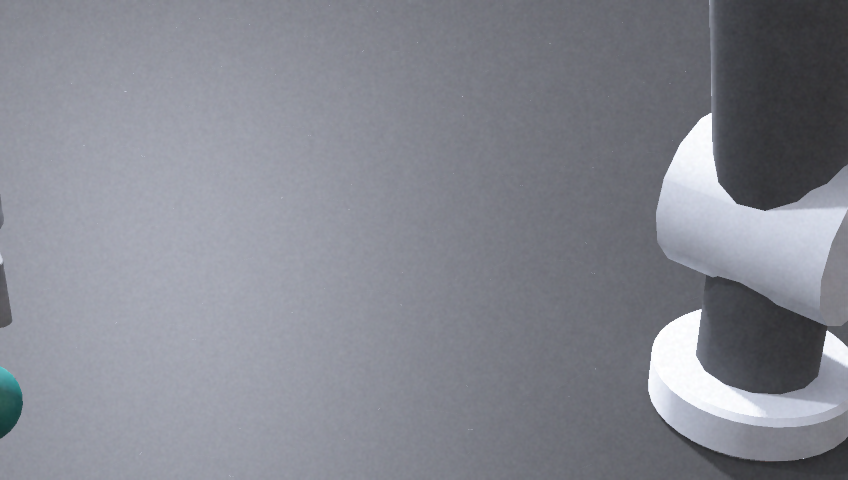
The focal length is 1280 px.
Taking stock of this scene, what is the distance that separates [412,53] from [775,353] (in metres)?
0.72

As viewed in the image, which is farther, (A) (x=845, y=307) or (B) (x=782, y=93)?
(A) (x=845, y=307)

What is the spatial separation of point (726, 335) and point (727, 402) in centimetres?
4.3

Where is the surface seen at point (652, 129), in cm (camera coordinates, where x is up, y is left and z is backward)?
(10.9, -22.5, -125.4)

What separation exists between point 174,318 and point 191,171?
0.25 m

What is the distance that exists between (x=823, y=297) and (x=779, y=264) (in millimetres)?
31

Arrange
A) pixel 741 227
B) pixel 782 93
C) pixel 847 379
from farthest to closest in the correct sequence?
pixel 847 379 → pixel 741 227 → pixel 782 93

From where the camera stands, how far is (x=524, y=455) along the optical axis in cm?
82.2

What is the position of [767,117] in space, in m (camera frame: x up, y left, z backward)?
(0.068, -0.191, -0.710)

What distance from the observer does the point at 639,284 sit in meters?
1.00

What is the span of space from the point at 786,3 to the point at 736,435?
286mm

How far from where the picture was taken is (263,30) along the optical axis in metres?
1.49

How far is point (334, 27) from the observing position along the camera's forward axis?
1.50 m

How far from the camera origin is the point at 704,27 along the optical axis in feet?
4.92

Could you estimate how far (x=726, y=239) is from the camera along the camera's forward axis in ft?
2.53

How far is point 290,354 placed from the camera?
919 mm

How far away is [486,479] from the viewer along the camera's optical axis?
2.628 feet

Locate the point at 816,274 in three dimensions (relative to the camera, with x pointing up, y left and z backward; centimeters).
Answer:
(-2.0, -22.6, -73.5)

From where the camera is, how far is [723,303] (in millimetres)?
809

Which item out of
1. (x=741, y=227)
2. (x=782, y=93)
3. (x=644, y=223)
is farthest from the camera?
(x=644, y=223)

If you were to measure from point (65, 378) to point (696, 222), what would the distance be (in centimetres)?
44.5

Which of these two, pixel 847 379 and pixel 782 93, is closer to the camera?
pixel 782 93
